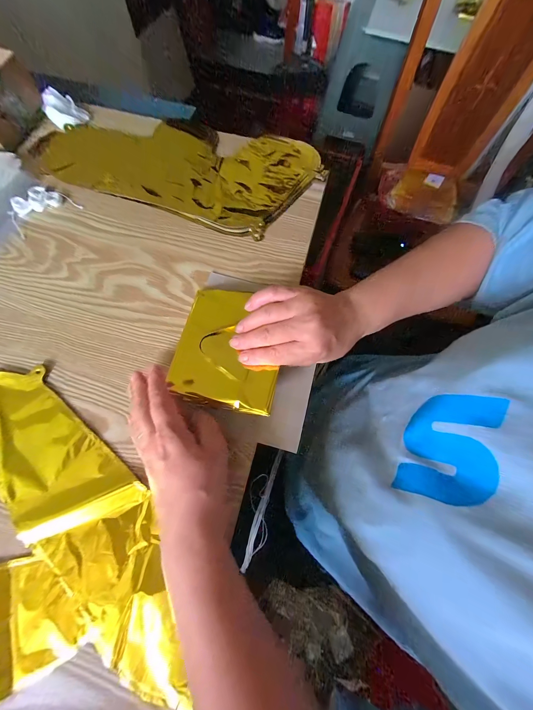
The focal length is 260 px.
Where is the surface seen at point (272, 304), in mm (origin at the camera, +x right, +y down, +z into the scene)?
(5, -49, 254)

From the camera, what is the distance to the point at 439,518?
16.0 cm

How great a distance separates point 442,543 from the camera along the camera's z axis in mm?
154

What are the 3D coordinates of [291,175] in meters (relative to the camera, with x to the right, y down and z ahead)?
(0.040, -0.283, 0.411)

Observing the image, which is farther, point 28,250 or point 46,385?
point 28,250

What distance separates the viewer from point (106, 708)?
0.219 meters

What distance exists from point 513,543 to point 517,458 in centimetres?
4.3

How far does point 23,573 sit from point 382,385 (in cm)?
40.3

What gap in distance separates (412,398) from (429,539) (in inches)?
4.06

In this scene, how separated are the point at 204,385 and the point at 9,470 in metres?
0.220

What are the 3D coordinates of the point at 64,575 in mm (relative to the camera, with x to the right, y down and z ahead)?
(-188, 206, 244)

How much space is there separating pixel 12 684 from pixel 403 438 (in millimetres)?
385

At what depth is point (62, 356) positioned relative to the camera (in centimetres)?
31.5

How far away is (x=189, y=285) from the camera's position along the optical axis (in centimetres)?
35.0

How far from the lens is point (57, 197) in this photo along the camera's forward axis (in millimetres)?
388

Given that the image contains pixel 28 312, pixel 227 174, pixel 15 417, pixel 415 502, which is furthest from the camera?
pixel 227 174

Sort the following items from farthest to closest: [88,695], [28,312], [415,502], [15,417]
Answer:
[28,312] → [15,417] → [88,695] → [415,502]

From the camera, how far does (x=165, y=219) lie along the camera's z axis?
1.260ft

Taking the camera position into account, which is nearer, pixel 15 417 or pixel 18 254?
pixel 15 417

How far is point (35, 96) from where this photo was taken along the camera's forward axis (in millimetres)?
443

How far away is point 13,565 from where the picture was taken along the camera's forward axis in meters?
0.245

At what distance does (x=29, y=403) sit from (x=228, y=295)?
0.841 ft

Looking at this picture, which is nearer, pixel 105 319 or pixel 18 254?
pixel 105 319
